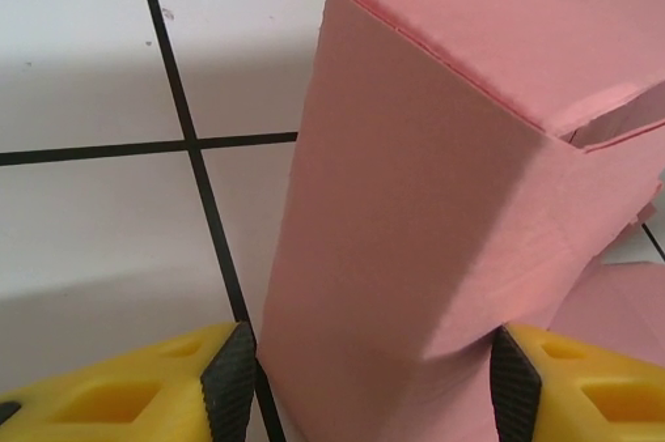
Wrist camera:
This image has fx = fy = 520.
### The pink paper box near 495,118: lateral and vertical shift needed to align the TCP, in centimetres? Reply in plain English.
Needs 1.4 centimeters right and 4.9 centimeters up to point at the pink paper box near 495,118.

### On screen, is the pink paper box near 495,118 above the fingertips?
Yes.

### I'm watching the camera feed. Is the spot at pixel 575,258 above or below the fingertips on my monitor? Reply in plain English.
In the picture, the spot at pixel 575,258 is above the fingertips.

